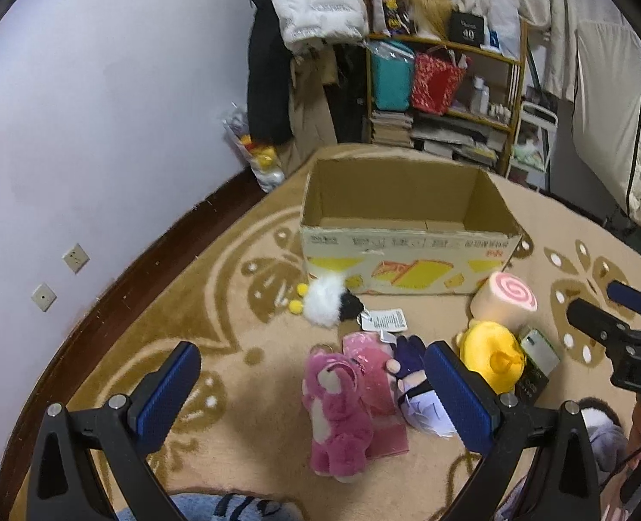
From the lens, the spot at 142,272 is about 95.6 centimeters away.
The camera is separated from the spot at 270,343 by 28.6 centimeters.
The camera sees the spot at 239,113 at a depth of 103.9 centimeters.
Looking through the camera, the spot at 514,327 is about 25.1 centimeters away.
